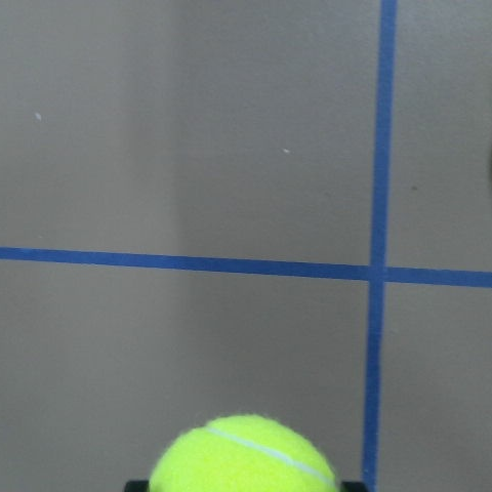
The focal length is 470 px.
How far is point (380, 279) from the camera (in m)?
0.318
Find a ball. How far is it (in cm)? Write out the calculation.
Pixel: (241, 453)
Opposite edges: (164, 453), (321, 453)
Size in pixels = 321 - 164 = 157 px
Real size ≈ 5.1 cm
Depth = focal length · real size / size in pixels = 470 · 5.1 / 157 = 15.3 cm
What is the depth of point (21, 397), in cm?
39.2
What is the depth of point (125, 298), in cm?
36.5
